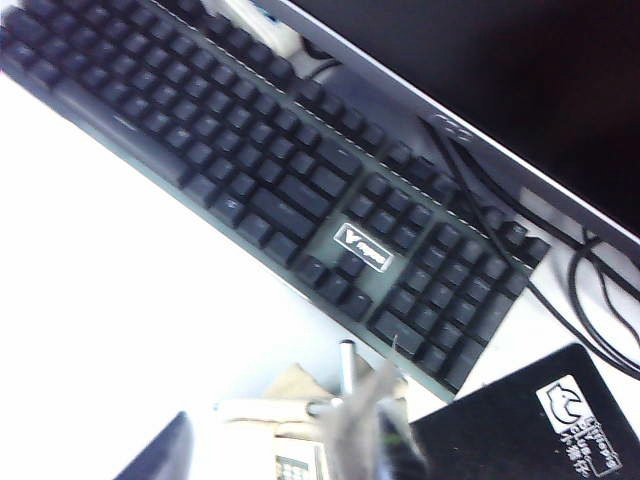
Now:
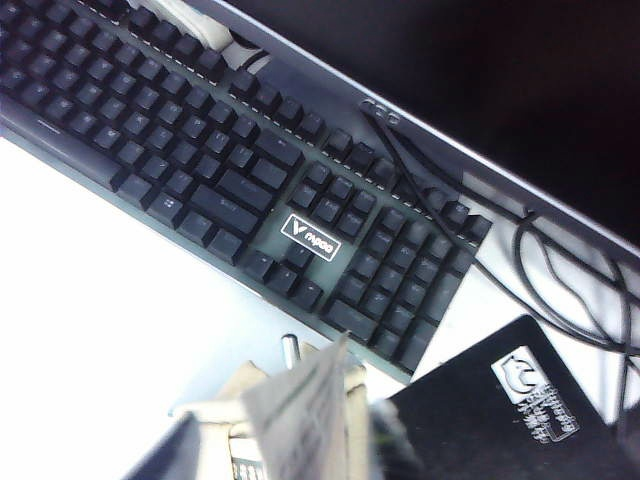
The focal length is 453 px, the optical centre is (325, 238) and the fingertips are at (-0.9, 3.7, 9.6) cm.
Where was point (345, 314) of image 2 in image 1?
[393, 326]
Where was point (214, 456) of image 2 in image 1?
[258, 453]
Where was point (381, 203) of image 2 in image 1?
[436, 218]
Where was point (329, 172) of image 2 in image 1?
[387, 184]
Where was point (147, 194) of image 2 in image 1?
[211, 194]
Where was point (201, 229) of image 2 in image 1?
[259, 231]
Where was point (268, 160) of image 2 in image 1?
[328, 168]
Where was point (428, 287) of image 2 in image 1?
[479, 306]
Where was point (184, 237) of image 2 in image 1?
[243, 238]
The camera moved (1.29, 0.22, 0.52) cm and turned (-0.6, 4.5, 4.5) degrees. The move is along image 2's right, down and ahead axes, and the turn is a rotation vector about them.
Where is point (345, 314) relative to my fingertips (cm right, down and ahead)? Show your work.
In image 1: (393, 326)
Lens distortion: small
With the camera's turn undone = (393, 326) rotated by (0.6, -4.5, -4.5) degrees = (363, 316)
Shift in x = 363 - 345 = 18 px
Pixels from centre = 363 - 325 = 38 px
Depth = (focal length * move right - pixels from centre * move ahead) / shift = (453 * 1.29 - 38 * 0.52) / 18 = (584.37 - 19.76) / 18 = 564.61 / 18 = 31.4 cm
Right of the camera = (x - centre x) * depth / focal length = (345 - 325) * 31.4 / 453 = 1.4 cm
Down from the camera = (y - centre y) * depth / focal length = (314 - 238) * 31.4 / 453 = 5.3 cm
From the fingertips = (right, down, depth) - fingertips = (1.4, 5.3, 31.4) - (-0.9, 3.7, 9.6) = (2.3, 1.6, 21.8) cm
Between the fingers? no
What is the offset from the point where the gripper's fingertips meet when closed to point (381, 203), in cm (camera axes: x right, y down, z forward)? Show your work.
In image 1: (436, 218)
Lens distortion: small
With the camera's turn undone = (436, 218) rotated by (0.6, -4.5, -4.5) degrees = (397, 206)
Shift in x = 397 - 381 = 16 px
Pixels from centre = 397 - 325 = 72 px
Depth = (focal length * move right - pixels from centre * move ahead) / shift = (453 * 1.29 - 72 * 0.52) / 16 = (584.37 - 37.44) / 16 = 546.93 / 16 = 34.2 cm
Right of the camera = (x - centre x) * depth / focal length = (381 - 325) * 34.2 / 453 = 4.2 cm
Down from the camera = (y - centre y) * depth / focal length = (203 - 238) * 34.2 / 453 = -2.6 cm
From the fingertips = (right, down, depth) - fingertips = (4.2, -2.6, 34.2) - (-0.9, 3.7, 9.6) = (5.1, -6.3, 24.6) cm
Between the fingers? no
